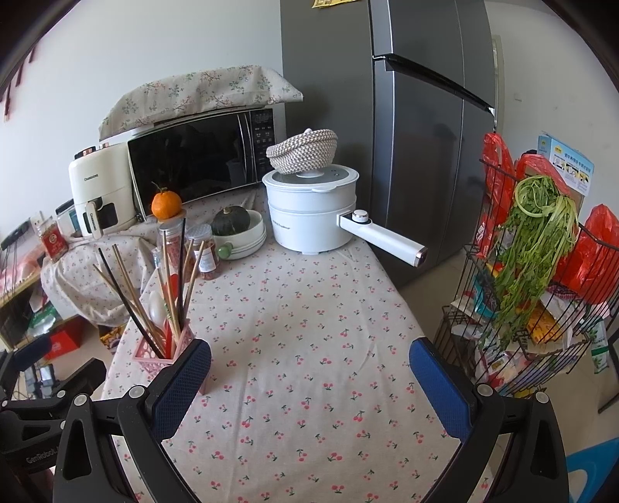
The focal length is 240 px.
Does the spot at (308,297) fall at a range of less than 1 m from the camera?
yes

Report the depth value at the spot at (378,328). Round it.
approximately 40 cm

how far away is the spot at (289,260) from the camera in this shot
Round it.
approximately 57 cm

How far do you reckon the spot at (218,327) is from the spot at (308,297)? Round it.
approximately 19 cm

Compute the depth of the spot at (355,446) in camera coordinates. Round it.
approximately 23 cm

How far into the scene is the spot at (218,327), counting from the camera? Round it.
approximately 41 cm

